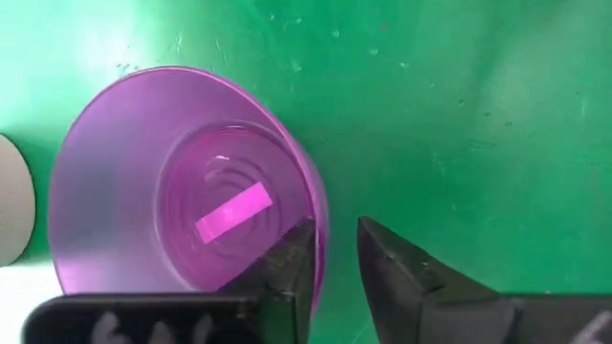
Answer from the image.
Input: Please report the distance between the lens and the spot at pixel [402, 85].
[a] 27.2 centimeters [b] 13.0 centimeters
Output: [b]
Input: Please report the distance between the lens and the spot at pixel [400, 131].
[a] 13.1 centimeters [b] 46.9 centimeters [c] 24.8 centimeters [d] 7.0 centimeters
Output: [a]
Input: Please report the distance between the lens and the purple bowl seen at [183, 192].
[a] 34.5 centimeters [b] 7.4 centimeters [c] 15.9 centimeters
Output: [c]
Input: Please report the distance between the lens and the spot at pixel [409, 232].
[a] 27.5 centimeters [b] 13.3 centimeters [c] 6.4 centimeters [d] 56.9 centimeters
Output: [b]
